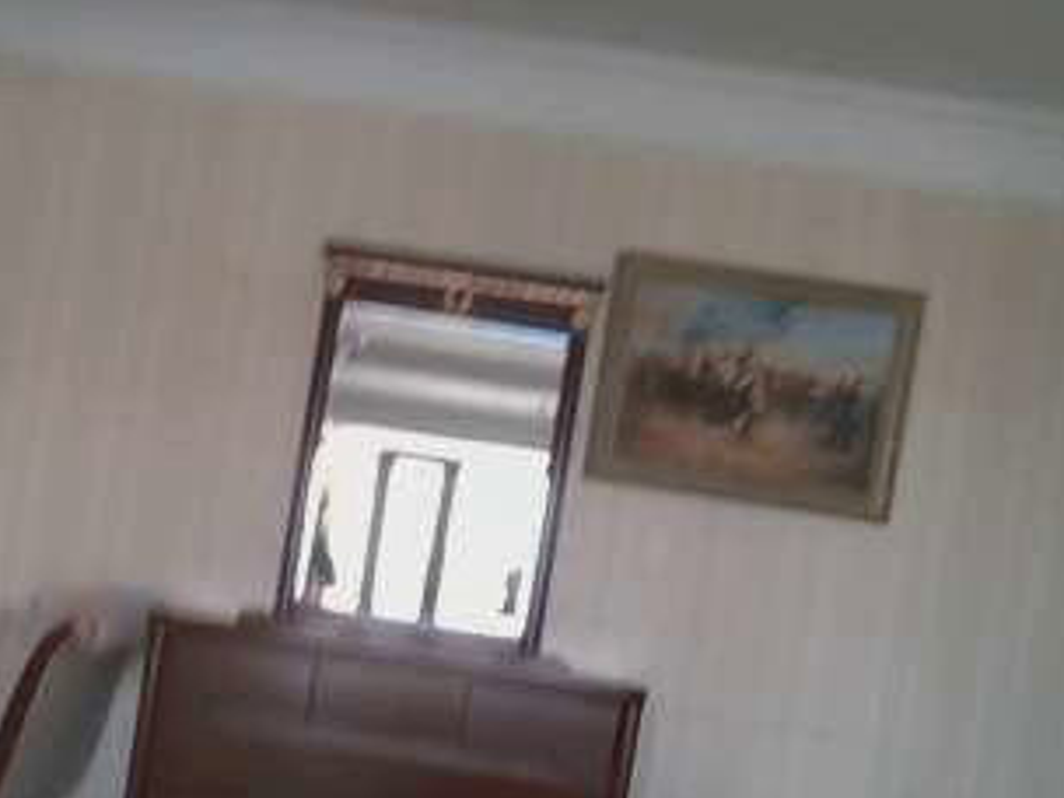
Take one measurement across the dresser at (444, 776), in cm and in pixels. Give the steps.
Real span ≈ 111.9 cm
Opposite edges: (135, 742), (626, 796)
Span in the image = √((626 - 135)² + (796 - 742)²) = 494 px
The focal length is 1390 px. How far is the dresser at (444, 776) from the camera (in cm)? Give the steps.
Distance from the camera = focal length × real span / span in the image = 1390 × 111.9 / 494 = 314.9 cm
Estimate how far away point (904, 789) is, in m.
3.53
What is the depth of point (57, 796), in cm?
343.8
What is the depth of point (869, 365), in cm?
352.6
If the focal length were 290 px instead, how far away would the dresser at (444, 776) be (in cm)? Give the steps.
Distance from the camera = focal length × real span / span in the image = 290 × 111.9 / 494 = 65.7 cm
